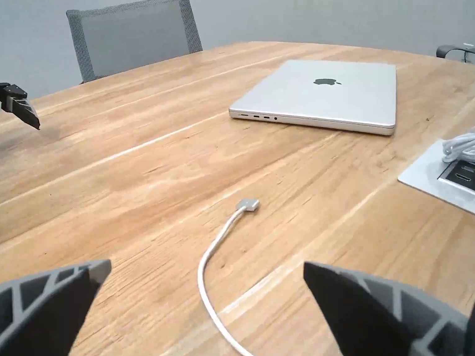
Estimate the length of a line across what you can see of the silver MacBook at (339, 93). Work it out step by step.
True size ~ 21.8 cm
Edges: (256, 85), (396, 100)
Apparent size = sqrt((396 - 256)**2 + (100 - 85)**2) = 141 px
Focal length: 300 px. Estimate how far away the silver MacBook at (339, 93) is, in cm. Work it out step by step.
Depth = focal length * true size / apparent size = 300 * 21.8 / 141 = 46.4 cm
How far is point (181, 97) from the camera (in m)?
0.569
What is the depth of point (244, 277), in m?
0.209
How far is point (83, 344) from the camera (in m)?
0.178
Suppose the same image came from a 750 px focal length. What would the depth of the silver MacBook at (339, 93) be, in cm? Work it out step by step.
Depth = focal length * true size / apparent size = 750 * 21.8 / 141 = 116.0 cm
